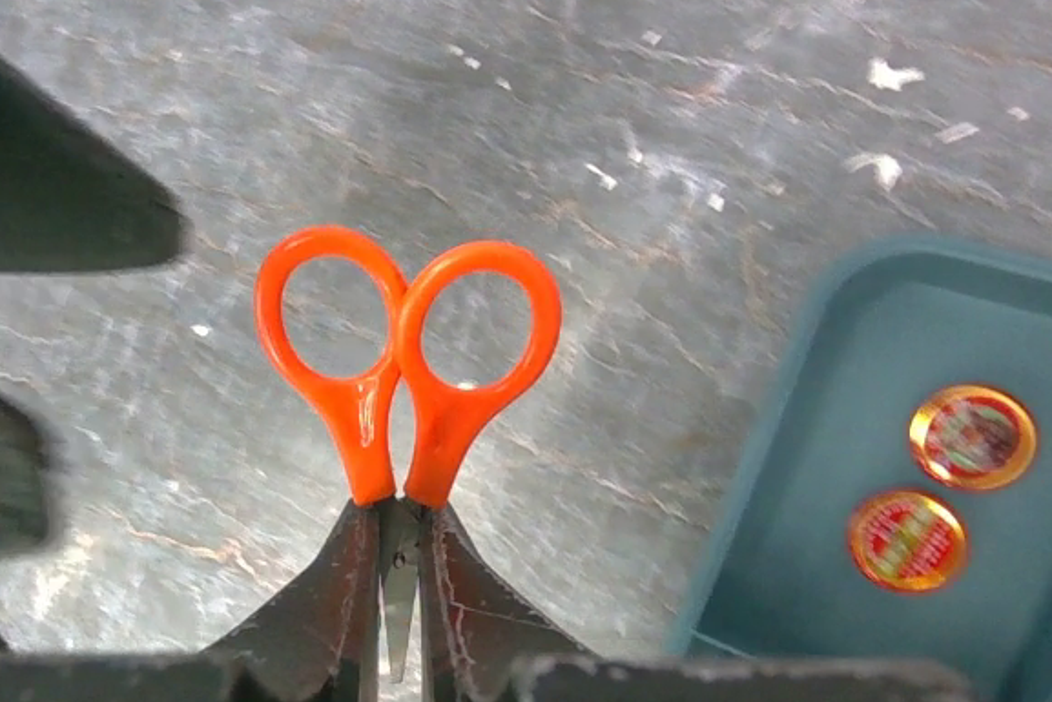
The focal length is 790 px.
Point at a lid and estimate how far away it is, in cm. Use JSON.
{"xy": [905, 526], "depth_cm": 19.5}
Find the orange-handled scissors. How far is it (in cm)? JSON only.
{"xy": [352, 402], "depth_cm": 12.6}
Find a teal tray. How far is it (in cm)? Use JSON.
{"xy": [938, 312], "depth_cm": 19.9}
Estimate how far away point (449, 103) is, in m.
0.254
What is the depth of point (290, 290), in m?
0.276
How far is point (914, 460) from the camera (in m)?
0.200
